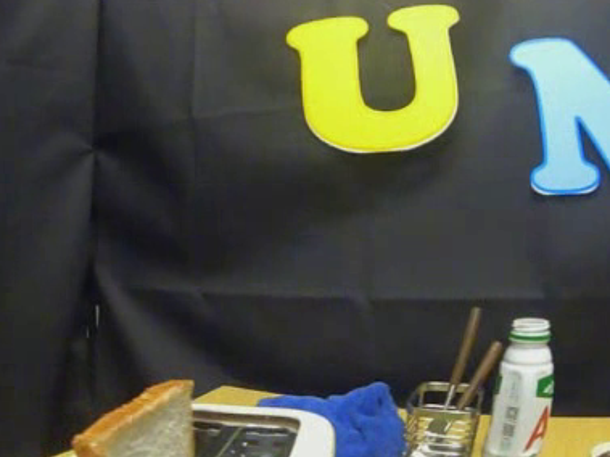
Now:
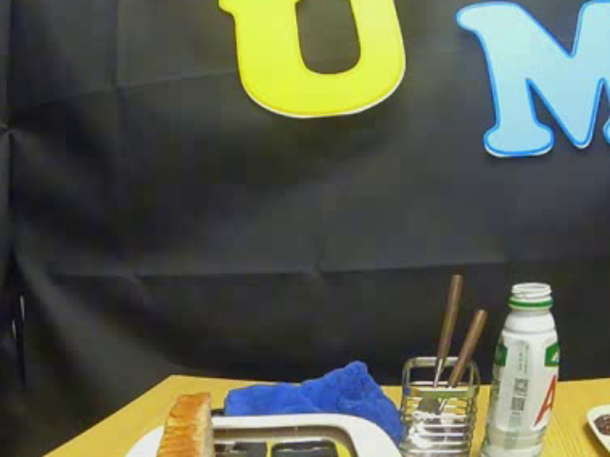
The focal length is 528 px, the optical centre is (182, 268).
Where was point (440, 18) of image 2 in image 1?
[493, 55]
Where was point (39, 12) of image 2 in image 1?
[124, 41]
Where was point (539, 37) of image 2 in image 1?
[590, 74]
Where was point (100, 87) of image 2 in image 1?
[178, 116]
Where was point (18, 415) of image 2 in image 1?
[83, 413]
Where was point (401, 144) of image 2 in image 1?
[452, 179]
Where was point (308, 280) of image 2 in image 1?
[356, 305]
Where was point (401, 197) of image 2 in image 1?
[448, 230]
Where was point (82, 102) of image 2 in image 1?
[162, 129]
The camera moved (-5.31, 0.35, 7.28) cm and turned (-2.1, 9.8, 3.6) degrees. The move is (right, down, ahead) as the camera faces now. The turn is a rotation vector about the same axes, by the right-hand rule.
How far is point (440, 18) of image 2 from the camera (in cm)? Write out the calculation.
In image 1: (493, 55)
Lens distortion: too large to triangulate
Depth by eye ~ 71.1 cm
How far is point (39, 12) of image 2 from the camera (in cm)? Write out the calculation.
In image 1: (124, 41)
Lens distortion: too large to triangulate
Depth by eye ~ 98.9 cm
